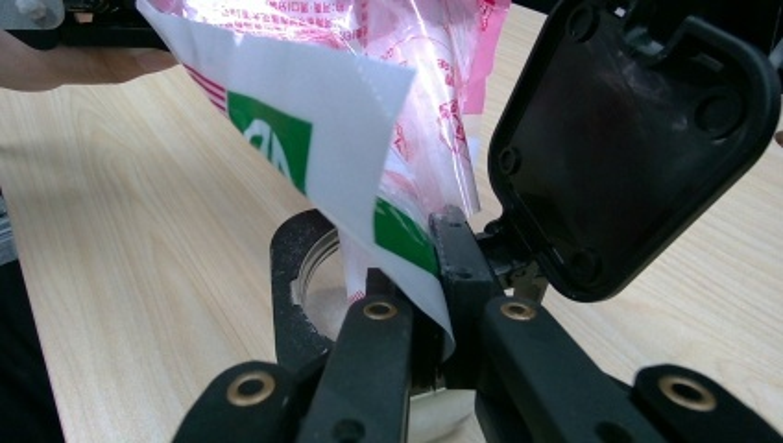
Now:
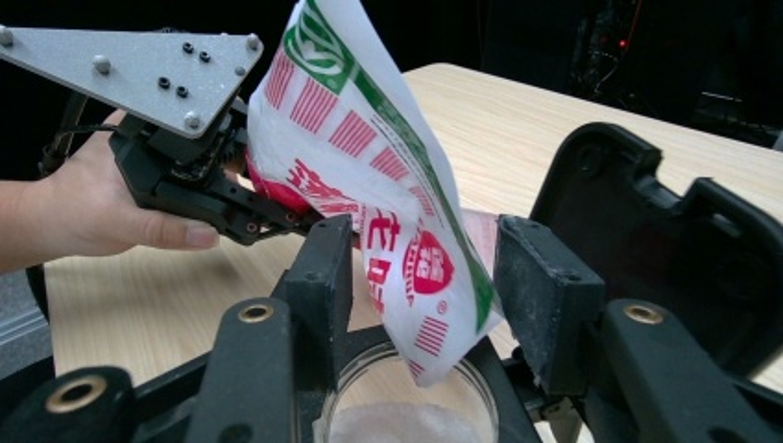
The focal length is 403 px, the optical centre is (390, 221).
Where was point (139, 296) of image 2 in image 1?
[104, 191]
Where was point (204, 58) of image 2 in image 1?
out of view
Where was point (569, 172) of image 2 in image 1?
[558, 38]
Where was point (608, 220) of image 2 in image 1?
[592, 81]
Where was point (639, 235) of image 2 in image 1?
[622, 90]
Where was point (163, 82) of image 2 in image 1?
out of view
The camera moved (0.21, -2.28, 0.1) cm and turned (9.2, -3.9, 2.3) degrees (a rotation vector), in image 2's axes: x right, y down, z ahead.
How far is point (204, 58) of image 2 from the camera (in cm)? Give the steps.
Same point in image 1: out of view, so can't triangulate
Depth ≈ 16.6 cm
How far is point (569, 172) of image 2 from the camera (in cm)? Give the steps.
Same point in image 1: (558, 38)
Lens distortion: small
Without the rotation = (558, 38) rotated by (-9.2, 3.9, -2.3) degrees = (574, 100)
Parallax in y = 100 − 172 = -72 px
Pixels from centre = 100 − 221 = -121 px
Depth = (focal length × move down − pixels from centre × move ahead) ÷ parallax = (403 × (-2.28) − (-121) × 0.1) ÷ (-72) = (-918.84 − (-12.1)) ÷ (-72) = -906.74 ÷ (-72) = 12.6 cm
